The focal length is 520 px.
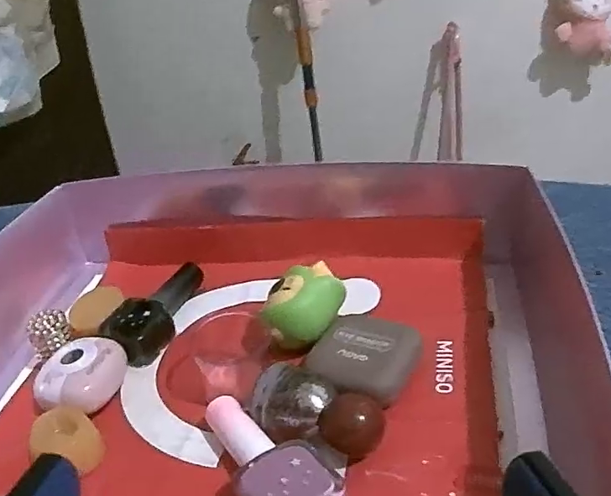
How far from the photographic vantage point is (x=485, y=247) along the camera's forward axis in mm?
298

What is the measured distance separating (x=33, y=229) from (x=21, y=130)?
103.0 cm

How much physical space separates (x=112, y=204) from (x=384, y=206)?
18.5 centimetres

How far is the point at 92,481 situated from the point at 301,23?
1213 mm

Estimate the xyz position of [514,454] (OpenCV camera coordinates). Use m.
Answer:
(0.088, 0.083, 0.188)

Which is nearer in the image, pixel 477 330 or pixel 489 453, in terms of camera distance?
pixel 489 453

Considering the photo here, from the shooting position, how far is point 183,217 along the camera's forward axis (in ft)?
1.103

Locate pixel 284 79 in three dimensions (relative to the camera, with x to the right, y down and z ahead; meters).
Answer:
(-0.056, -0.486, 1.425)

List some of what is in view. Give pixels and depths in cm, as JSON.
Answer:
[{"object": "green frog toy", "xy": [301, 303], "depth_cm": 24.8}, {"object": "pink-walled tray", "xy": [582, 332], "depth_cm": 17.0}, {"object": "lilac case", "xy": [81, 373], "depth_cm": 22.8}, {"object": "lilac nail polish bottle", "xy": [283, 482], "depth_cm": 17.4}, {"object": "brown ball", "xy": [351, 423], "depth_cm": 19.2}, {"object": "black bottle", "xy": [149, 319], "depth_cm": 27.0}]

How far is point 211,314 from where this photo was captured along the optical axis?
0.300 m

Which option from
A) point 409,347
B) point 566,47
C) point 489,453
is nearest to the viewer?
point 489,453

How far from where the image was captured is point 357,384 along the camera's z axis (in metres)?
0.213

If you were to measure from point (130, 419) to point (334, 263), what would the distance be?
155 millimetres

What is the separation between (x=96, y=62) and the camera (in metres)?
1.467

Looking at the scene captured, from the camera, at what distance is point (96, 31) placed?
4.627ft

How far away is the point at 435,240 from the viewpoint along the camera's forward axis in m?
0.303

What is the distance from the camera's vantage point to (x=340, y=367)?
22.4 cm

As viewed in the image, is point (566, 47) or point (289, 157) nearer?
point (566, 47)
